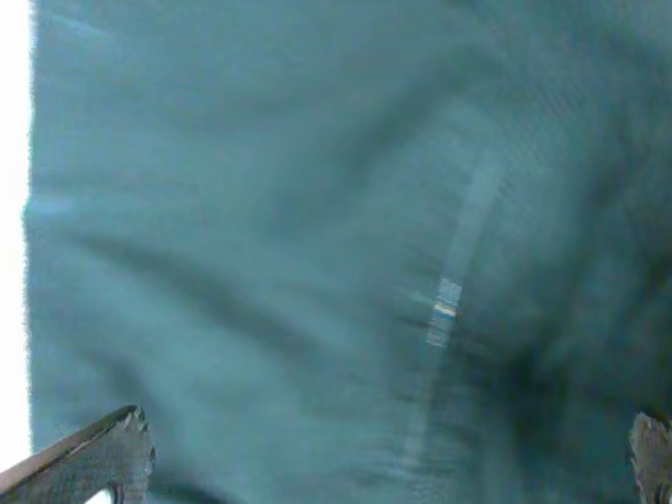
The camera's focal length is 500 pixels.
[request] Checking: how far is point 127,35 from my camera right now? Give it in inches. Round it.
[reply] Approx. 8 inches.
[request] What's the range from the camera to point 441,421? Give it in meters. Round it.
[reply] Approx. 0.22 meters.
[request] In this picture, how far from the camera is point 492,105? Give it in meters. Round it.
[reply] Approx. 0.20 meters.
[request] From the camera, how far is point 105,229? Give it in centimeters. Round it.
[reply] Approx. 21 centimeters.
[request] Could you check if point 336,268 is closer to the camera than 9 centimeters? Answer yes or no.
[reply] No.
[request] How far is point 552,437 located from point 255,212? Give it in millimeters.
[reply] Approx. 171 millimeters.
